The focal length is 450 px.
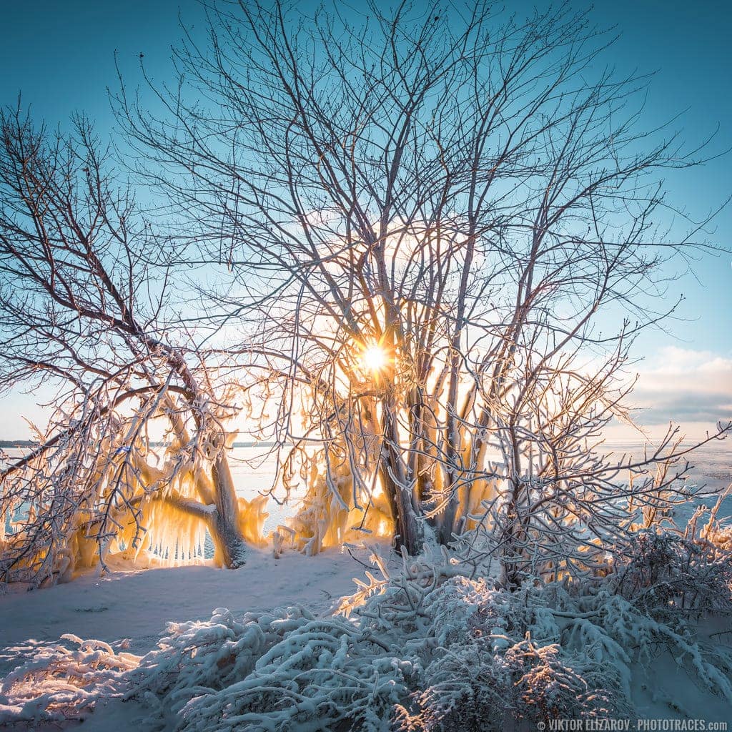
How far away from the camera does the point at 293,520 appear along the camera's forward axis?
8.61 meters

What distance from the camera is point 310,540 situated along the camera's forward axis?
320 inches

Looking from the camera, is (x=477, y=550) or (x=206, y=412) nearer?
(x=477, y=550)

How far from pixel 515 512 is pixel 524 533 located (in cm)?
42

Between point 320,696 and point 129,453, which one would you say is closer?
point 320,696

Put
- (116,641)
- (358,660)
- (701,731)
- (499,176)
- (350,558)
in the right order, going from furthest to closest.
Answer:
(350,558)
(499,176)
(116,641)
(358,660)
(701,731)

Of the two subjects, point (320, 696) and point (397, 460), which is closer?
point (320, 696)

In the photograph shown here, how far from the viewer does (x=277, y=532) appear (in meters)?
8.43

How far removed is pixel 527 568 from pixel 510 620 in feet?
2.77

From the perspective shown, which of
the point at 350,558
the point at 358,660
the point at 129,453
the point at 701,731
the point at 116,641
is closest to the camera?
the point at 701,731

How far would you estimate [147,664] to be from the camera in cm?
319

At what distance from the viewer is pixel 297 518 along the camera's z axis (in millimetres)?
8562

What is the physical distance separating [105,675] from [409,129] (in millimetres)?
5989

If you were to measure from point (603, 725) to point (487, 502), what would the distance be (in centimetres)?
125

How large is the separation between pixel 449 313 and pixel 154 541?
7151 mm

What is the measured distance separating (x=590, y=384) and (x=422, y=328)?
2905mm

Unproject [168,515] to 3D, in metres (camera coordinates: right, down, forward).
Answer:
(-3.65, 2.76, 8.23)

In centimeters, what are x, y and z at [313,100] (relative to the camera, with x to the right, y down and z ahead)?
(-61, -310, 520)

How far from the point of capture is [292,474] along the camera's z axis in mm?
4711

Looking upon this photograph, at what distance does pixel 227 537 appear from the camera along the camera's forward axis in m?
8.04

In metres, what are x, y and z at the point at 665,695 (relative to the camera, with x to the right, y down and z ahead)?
(1.67, 1.84, 2.49)

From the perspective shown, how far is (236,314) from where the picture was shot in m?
2.46

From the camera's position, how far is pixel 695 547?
3182 mm
